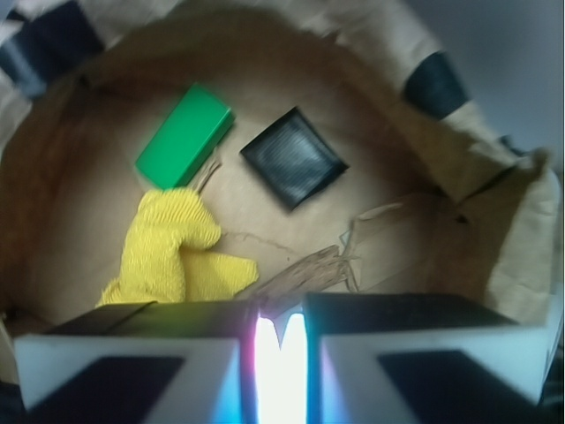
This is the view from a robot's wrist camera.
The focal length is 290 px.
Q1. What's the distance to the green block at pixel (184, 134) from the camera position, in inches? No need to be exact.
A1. I'd estimate 7in.

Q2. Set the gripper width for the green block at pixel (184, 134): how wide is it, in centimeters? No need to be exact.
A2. That'd be about 3cm.

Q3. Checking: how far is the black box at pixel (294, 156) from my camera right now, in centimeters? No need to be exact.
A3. Roughly 16cm from the viewpoint.

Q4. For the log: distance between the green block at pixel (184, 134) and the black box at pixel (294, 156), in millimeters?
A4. 65mm or so.

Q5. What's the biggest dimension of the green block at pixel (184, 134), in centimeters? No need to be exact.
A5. That's around 6cm.

